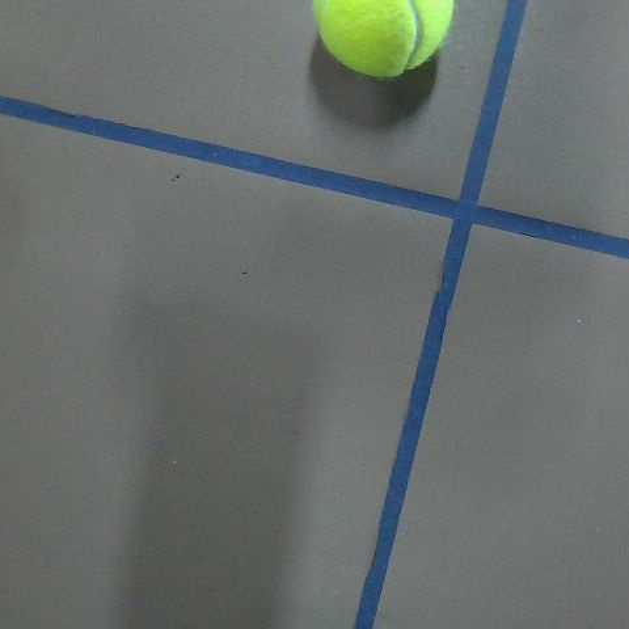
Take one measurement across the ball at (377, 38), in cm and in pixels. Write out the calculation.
Real size ≈ 5.9 cm
Opposite edges: (321, 38), (443, 38)
Size in the image = 443 - 321 = 122 px
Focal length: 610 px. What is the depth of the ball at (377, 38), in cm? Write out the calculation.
Depth = focal length * real size / size in the image = 610 * 5.9 / 122 = 29.5 cm
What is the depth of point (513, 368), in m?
0.327
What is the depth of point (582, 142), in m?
0.324
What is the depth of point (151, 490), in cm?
33.7
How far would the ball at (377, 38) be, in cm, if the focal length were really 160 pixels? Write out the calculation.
Depth = focal length * real size / size in the image = 160 * 5.9 / 122 = 7.7 cm
